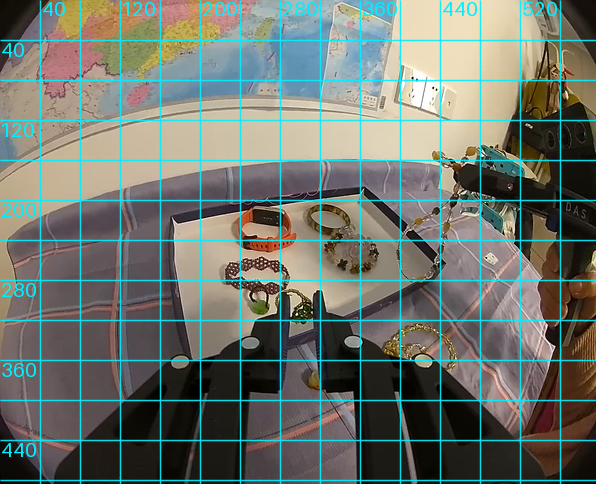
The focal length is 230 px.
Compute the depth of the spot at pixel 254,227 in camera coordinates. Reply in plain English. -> Approximately 29.3 cm.
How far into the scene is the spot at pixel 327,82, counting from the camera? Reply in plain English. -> Estimated at 30.7 cm.
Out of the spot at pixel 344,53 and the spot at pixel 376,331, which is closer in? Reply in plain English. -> Should be the spot at pixel 376,331.
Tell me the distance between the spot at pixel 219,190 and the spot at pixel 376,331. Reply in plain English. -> Straight line: 28.4 cm.
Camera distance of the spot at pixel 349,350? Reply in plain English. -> The depth is 7.4 cm.
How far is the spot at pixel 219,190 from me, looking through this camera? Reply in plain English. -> I'd say 32.6 cm.
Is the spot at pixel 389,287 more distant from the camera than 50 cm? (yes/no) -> No
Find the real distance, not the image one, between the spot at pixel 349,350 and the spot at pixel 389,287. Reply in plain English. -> Estimated: 19.6 cm.
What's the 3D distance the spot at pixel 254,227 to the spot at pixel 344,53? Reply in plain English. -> About 32.0 cm.
